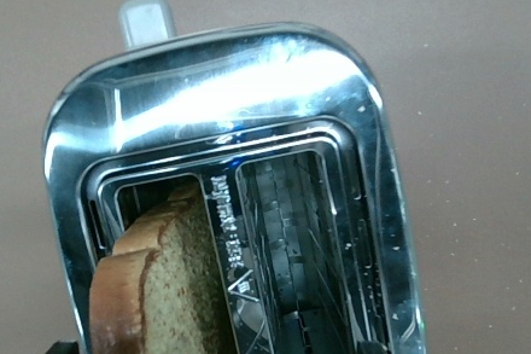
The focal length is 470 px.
**Scrolling through this picture from its upper end, which of the toaster at (264, 114) or the bread slice at (161, 329) do you come across first? Return JSON.**
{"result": "the toaster"}

**To set a cup at the far right of the pair in the image, next to which object should it go, the toaster at (264, 114) or the bread slice at (161, 329)? Return JSON.**
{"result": "the toaster"}

**If the bread slice at (161, 329) and the toaster at (264, 114) were packed in a box in reverse order from how the photo shows them, which side would the bread slice at (161, 329) be on, left or right? Return JSON.**
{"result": "right"}

